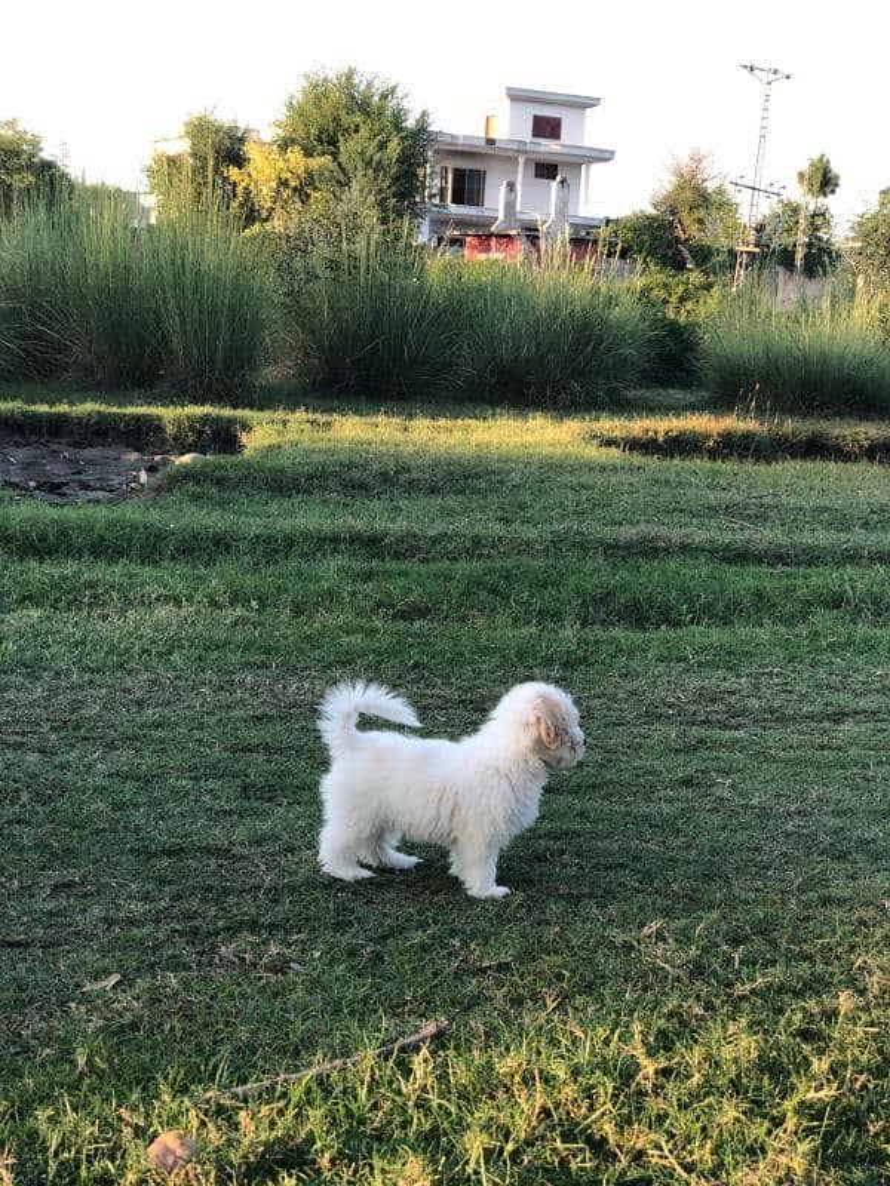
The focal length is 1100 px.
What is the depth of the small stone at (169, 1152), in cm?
211.7
